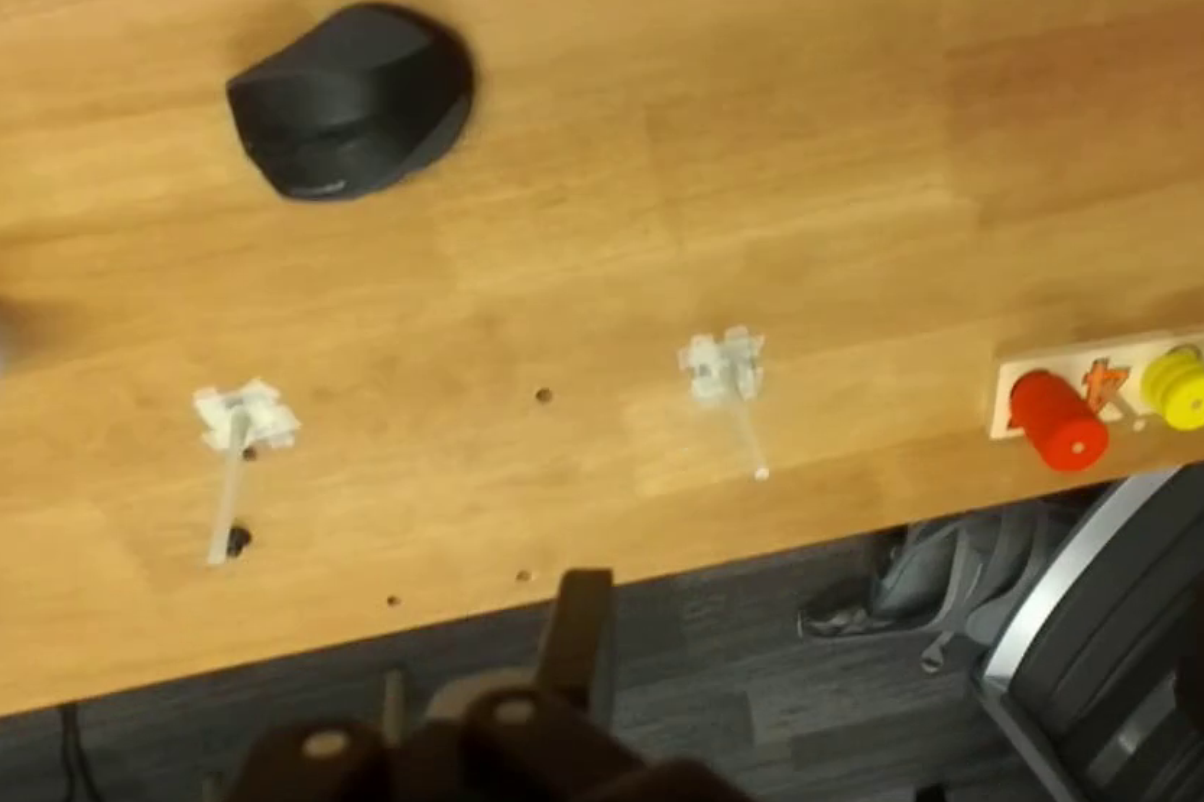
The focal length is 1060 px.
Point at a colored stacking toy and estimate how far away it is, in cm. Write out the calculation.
Location: (1070, 437)
Edge pixels: (1022, 379), (1091, 464)
Size in the image = sqrt((1091 - 1022)^2 + (464 - 379)^2) = 109 px
Real size ≈ 6.3 cm
Depth = focal length * real size / size in the image = 1060 * 6.3 / 109 = 61.3 cm
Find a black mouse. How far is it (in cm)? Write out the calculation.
Location: (350, 109)
Edge pixels: (259, 167), (459, 39)
Size in the image = sqrt((459 - 259)^2 + (167 - 39)^2) = 237 px
Real size ≈ 10.0 cm
Depth = focal length * real size / size in the image = 1060 * 10.0 / 237 = 44.7 cm
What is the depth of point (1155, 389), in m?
0.610
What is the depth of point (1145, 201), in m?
0.563
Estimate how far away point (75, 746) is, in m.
1.696
